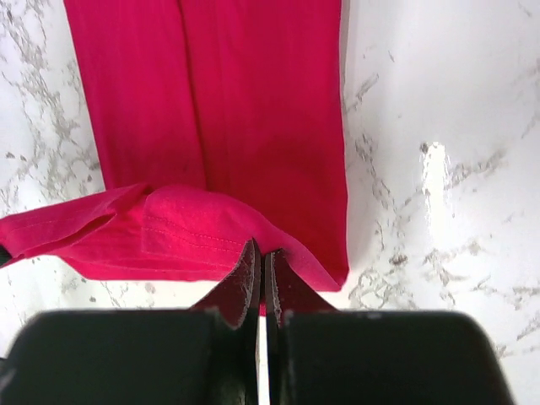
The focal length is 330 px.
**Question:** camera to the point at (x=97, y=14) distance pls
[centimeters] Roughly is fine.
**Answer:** 26 cm.

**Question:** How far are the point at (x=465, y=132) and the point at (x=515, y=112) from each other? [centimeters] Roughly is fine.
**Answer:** About 3 cm, straight-line.

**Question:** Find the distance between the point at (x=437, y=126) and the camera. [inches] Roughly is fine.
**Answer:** It's 8 in away.

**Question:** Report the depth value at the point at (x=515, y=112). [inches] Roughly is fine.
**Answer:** It's 8 in away.

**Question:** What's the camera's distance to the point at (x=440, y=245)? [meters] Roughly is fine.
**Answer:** Depth: 0.23 m.

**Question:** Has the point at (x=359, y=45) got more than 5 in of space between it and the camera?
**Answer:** Yes

